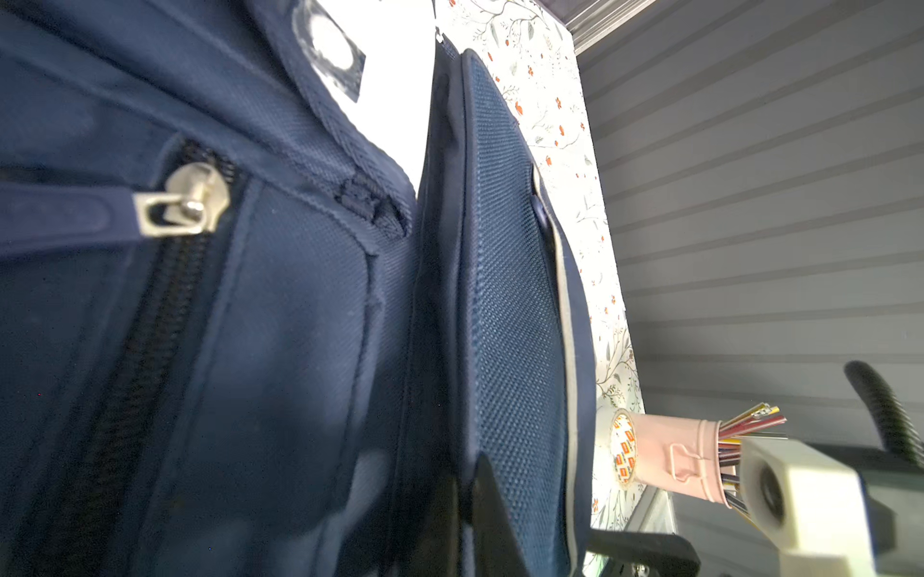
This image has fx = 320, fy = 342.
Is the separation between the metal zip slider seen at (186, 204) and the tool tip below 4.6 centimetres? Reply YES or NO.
NO
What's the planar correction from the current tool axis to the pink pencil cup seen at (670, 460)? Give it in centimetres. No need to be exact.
Right 27 centimetres and down 28 centimetres
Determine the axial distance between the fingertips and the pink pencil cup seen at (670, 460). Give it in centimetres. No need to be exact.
21 centimetres
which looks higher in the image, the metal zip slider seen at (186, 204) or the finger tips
The metal zip slider seen at (186, 204)
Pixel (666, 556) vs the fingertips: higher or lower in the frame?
Lower
